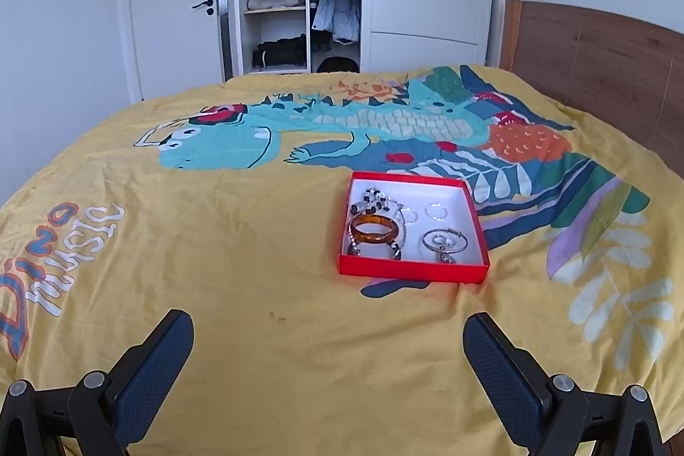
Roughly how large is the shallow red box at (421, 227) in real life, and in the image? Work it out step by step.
True span ≈ 21.3 cm
Endpoints: (343, 222), (483, 232)
Span in the image = √((483 - 343)² + (232 - 222)²) = 140 px
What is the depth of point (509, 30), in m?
1.165
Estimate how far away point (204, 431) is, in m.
0.243
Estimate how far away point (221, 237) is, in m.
0.483
